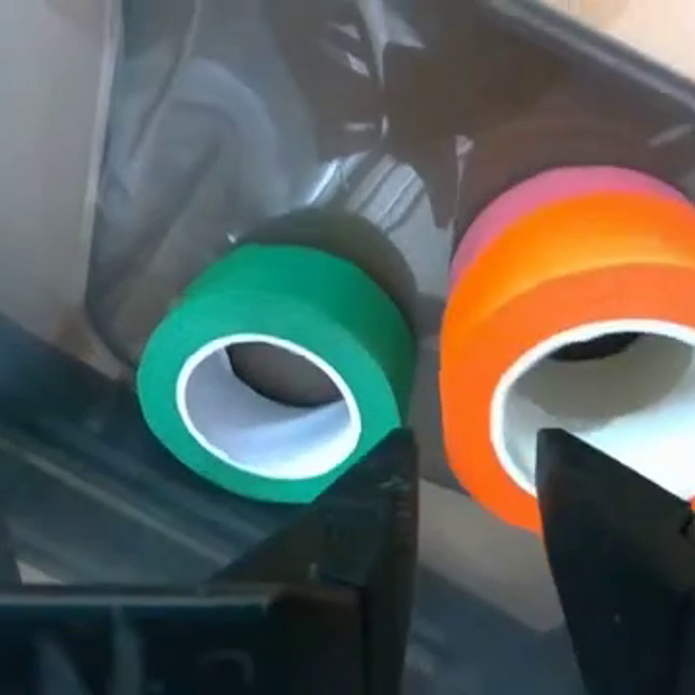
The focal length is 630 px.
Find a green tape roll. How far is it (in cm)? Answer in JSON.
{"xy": [286, 298], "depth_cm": 13.0}
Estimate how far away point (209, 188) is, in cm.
14.5
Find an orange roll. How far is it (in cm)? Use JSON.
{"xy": [612, 263], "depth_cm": 10.0}
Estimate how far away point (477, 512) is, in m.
0.200
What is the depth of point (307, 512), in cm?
7.1
